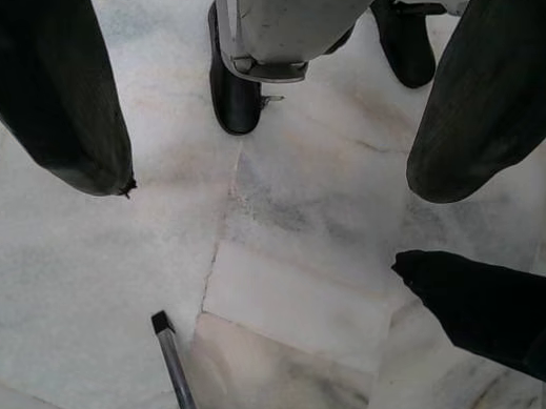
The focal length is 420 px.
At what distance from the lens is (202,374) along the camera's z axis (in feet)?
2.059

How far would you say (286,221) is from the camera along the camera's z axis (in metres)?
0.651

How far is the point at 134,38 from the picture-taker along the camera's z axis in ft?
1.983

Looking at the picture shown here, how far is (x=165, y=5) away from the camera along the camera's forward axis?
2.004 ft

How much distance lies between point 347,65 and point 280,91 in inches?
4.53

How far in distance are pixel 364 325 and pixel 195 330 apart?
0.900 feet

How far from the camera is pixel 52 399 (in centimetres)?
59.8

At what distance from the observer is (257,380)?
2.115 ft

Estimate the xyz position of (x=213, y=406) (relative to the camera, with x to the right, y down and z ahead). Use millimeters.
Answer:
(-93, 315, 630)

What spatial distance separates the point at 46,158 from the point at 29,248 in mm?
604

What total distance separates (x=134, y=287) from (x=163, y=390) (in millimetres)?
165

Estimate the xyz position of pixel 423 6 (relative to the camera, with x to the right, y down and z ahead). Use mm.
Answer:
(203, -266, 581)

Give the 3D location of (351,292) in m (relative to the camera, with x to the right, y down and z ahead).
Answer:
(0.128, 0.144, 0.673)

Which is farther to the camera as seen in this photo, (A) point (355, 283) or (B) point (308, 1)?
(A) point (355, 283)

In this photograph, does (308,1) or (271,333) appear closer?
(308,1)

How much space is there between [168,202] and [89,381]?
295 mm

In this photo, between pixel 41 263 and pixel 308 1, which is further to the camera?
pixel 41 263

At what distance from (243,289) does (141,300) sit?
0.155 meters

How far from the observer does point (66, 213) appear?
60.2 centimetres

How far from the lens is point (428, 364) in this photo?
0.704m

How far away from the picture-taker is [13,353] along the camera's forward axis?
0.592m
